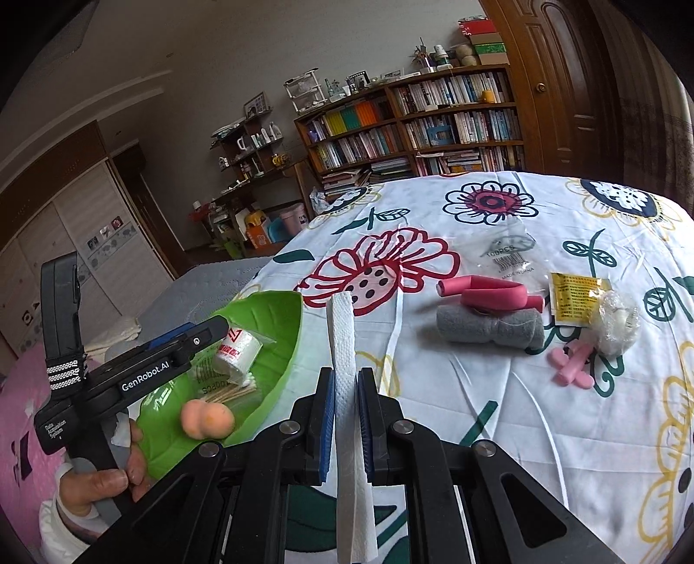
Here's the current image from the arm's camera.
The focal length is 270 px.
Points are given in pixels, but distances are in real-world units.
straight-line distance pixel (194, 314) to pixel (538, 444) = 140 centimetres
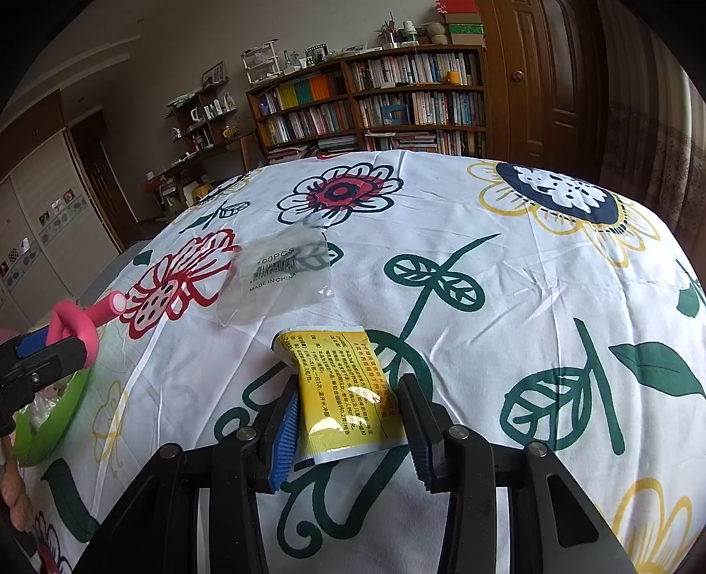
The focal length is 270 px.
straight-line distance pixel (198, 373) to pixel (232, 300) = 6 centimetres
